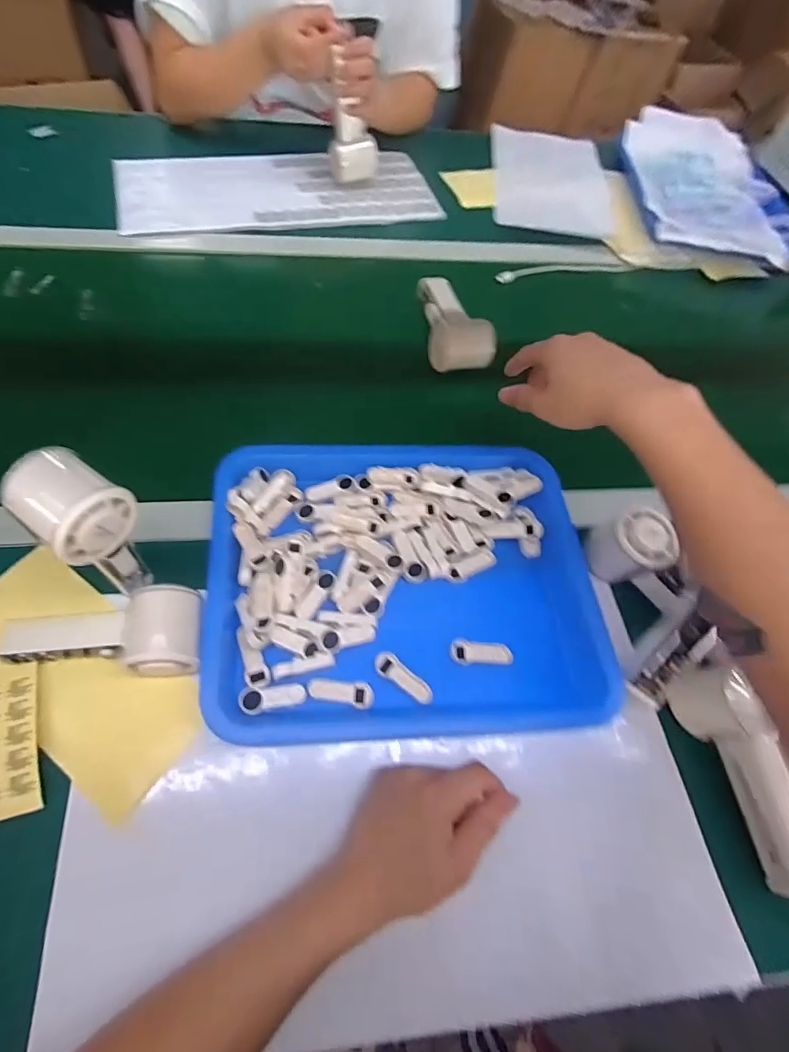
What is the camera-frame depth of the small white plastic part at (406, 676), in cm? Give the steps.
Opposite edges: (376, 657), (432, 698)
Physical size parallel to the image plane ≈ 5.6 cm
Apparent size = √((432 − 376)² + (698 − 657)²) = 69 px
Focal length ≈ 470 px
Depth = focal length × physical size ÷ apparent size = 470 × 5.6 ÷ 69 = 38.1 cm
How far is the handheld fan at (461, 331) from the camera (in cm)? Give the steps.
Opposite edges: (441, 277), (441, 373)
Physical size parallel to the image plane ≈ 11.7 cm
Apparent size = 373 − 277 = 96 px
Depth = focal length × physical size ÷ apparent size = 470 × 11.7 ÷ 96 = 57.3 cm
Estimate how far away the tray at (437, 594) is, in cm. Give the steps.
Opposite edges: (200, 631), (608, 633)
Physical size parallel to the image plane ≈ 36.2 cm
Apparent size = √((608 − 200)² + (633 − 631)²) = 408 px
Depth = focal length × physical size ÷ apparent size = 470 × 36.2 ÷ 408 = 41.7 cm
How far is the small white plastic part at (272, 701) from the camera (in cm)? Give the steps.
Opposite edges: (238, 702), (307, 696)
Physical size parallel to the image plane ≈ 5.4 cm
Apparent size = √((307 − 238)² + (702 − 696)²) = 69 px
Depth = focal length × physical size ÷ apparent size = 470 × 5.4 ÷ 69 = 36.8 cm
